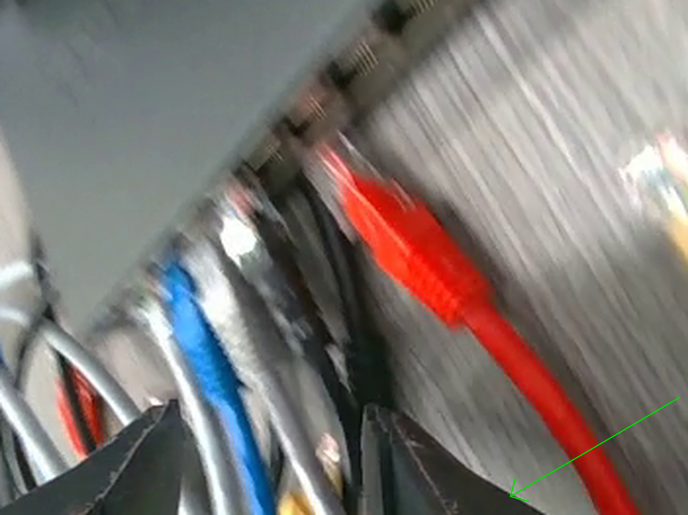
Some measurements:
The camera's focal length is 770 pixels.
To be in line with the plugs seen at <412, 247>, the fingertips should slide 2.5 centimetres to the right.
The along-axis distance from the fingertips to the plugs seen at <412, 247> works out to 1.8 centimetres.
